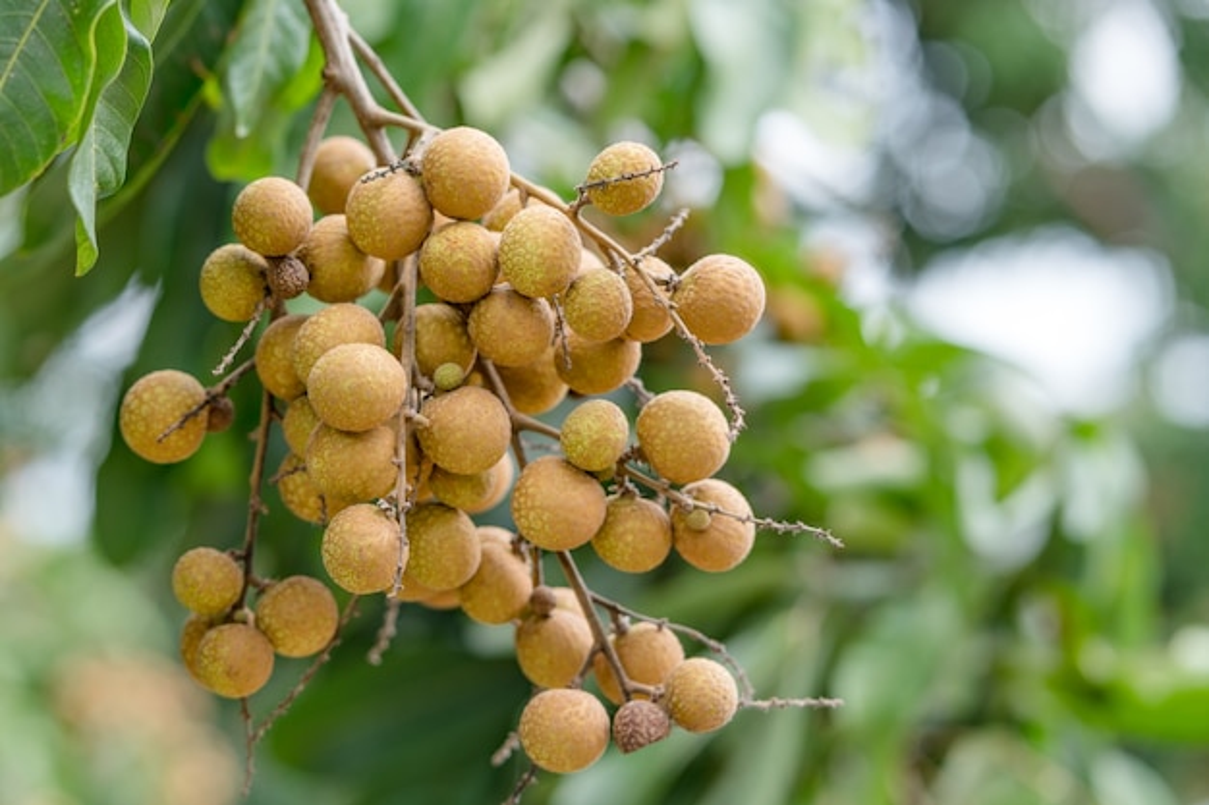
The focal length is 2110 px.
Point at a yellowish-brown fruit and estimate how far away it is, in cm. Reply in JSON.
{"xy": [356, 387], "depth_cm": 51.4}
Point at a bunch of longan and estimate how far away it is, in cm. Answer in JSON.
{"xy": [468, 423], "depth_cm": 52.6}
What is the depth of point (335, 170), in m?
0.626
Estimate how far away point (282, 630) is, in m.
0.564
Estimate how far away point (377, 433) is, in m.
0.529
